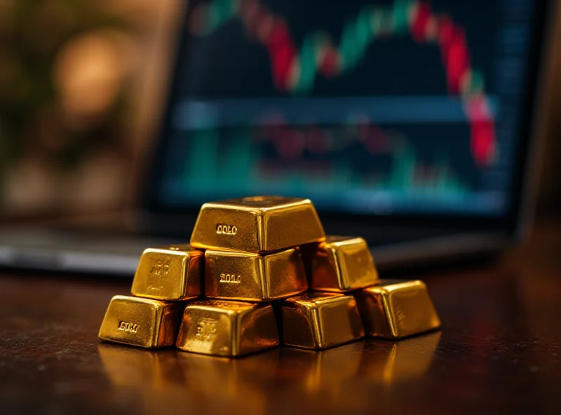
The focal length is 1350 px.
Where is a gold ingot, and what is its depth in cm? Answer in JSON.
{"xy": [257, 224], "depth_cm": 57.5}
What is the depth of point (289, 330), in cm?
58.4
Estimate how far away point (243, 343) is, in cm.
56.7
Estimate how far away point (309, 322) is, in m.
0.577
